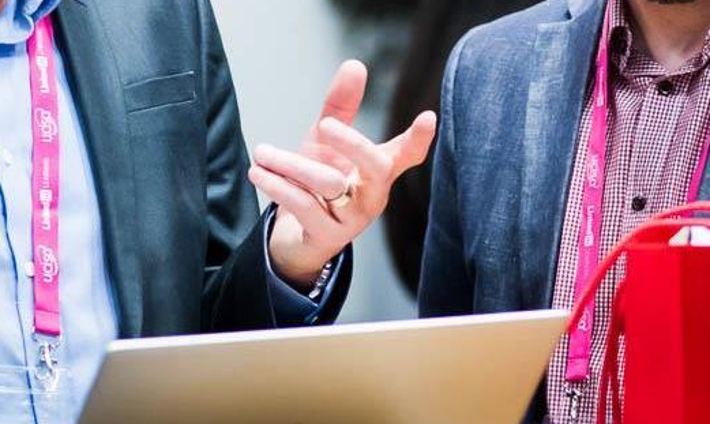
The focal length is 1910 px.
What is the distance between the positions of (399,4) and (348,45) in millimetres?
219

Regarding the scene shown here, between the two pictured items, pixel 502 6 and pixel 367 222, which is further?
pixel 502 6

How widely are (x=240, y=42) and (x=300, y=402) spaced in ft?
14.5

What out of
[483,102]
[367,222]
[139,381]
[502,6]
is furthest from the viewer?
[502,6]

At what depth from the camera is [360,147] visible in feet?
6.61

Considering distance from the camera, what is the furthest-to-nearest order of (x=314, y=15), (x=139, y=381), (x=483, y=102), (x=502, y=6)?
1. (x=314, y=15)
2. (x=502, y=6)
3. (x=483, y=102)
4. (x=139, y=381)

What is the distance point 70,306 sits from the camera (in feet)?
7.13

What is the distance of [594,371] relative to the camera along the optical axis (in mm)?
2353

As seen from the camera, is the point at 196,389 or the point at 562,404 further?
the point at 562,404

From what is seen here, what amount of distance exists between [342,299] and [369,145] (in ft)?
1.01

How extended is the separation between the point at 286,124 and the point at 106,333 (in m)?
3.88

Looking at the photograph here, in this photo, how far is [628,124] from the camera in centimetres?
243

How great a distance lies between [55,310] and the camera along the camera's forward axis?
2.13m

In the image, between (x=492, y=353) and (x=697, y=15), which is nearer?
(x=492, y=353)

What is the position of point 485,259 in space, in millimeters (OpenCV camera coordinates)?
(170, 62, 2522)

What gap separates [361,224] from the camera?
2092mm

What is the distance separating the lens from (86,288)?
220 centimetres

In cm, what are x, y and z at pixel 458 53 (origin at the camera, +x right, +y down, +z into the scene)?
(14, -22, 269)

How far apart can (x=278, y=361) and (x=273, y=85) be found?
4.46 m

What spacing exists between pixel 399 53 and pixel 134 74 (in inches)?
160

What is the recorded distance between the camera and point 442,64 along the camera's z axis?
13.0 ft

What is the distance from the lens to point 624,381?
1759 mm

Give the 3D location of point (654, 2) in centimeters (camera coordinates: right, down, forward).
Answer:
(36, -25, 234)
